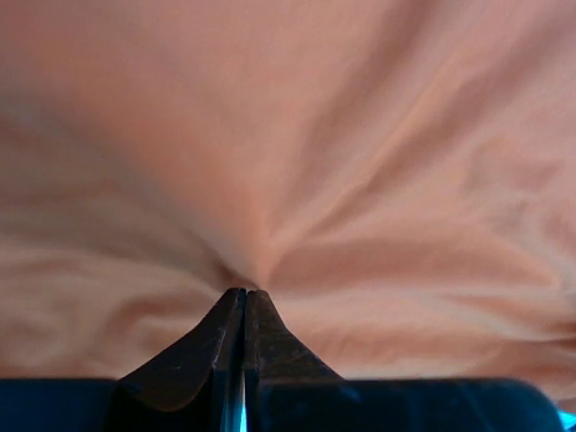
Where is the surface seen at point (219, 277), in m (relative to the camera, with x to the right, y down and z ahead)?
(-0.022, 0.019, 0.152)

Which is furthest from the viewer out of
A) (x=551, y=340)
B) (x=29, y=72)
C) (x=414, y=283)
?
(x=551, y=340)

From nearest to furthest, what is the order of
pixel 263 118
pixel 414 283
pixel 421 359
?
1. pixel 263 118
2. pixel 414 283
3. pixel 421 359

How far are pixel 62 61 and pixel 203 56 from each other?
29 mm

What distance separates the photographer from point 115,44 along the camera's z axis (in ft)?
0.327

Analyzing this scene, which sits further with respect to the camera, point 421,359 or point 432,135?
point 421,359

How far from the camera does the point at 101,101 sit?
0.346 feet

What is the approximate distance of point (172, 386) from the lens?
0.239 feet

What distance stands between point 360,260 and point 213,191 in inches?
2.43

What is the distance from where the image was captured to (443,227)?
0.557 ft

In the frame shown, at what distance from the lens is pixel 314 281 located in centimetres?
16.5

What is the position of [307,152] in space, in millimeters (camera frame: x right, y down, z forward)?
(5, -17, 133)

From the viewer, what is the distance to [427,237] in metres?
0.171

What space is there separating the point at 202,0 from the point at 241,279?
84 mm

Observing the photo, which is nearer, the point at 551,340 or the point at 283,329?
the point at 283,329

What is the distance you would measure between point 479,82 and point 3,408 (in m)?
0.134

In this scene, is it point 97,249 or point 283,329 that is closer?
point 283,329

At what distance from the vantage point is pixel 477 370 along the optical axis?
0.256 m

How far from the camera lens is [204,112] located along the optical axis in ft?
0.386

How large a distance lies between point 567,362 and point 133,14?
273mm

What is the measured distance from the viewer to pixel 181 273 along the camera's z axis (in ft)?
0.484

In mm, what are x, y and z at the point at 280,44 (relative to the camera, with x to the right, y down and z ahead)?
(-2, -38, 111)

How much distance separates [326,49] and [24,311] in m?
0.109
